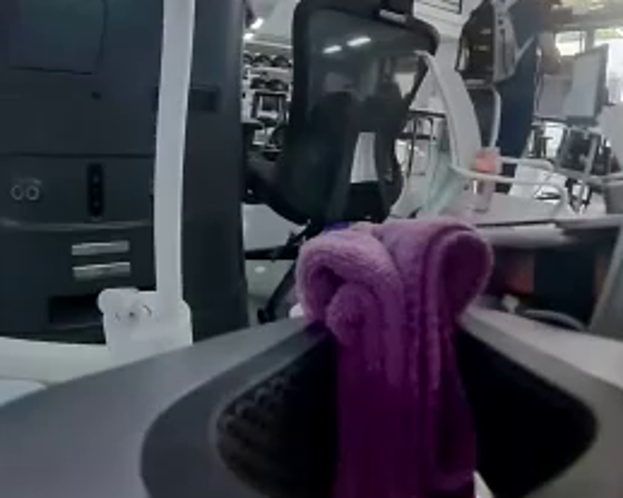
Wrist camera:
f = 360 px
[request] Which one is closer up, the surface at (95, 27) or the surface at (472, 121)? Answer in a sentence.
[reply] The surface at (95, 27) is nearer the lens.
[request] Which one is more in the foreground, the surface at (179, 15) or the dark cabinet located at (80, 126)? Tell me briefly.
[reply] The surface at (179, 15).
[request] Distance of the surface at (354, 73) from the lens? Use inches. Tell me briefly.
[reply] Looks like 35.6 inches.
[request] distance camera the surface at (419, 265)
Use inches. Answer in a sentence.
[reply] The camera is 3.7 inches from the surface at (419, 265).
